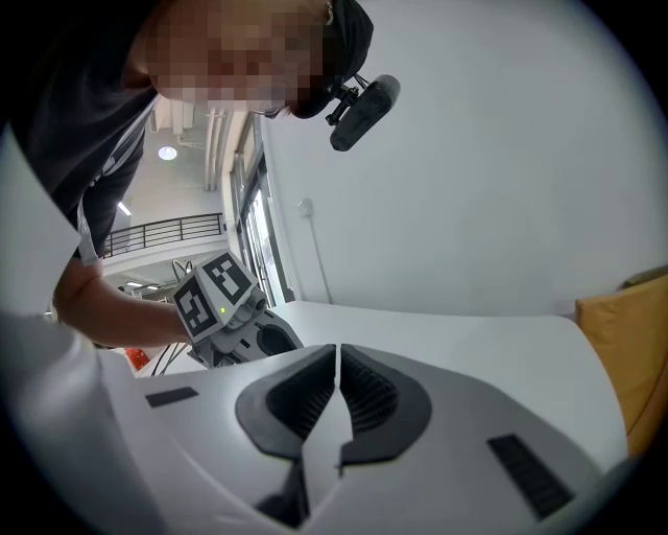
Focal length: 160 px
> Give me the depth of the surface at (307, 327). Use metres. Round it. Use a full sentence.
The surface at (307, 327) sits 0.5m from the camera.
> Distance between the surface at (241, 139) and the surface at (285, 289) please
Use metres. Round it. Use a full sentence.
The distance from the surface at (241, 139) to the surface at (285, 289) is 4.0m.
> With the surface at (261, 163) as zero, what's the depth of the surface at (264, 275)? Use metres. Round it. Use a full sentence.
Relative to the camera, the surface at (264, 275) is deeper than the surface at (261, 163) by 0.7m.
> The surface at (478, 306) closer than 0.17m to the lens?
No
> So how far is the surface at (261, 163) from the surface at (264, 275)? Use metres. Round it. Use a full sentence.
The actual distance between the surface at (261, 163) and the surface at (264, 275) is close to 1.8m.
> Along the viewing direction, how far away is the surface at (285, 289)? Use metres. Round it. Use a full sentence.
Along the camera's viewing axis, the surface at (285, 289) is 2.0m out.
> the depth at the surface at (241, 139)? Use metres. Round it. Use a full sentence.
The surface at (241, 139) is at a depth of 3.0m.
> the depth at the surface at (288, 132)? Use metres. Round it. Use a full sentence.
The surface at (288, 132) has a depth from the camera of 0.8m.
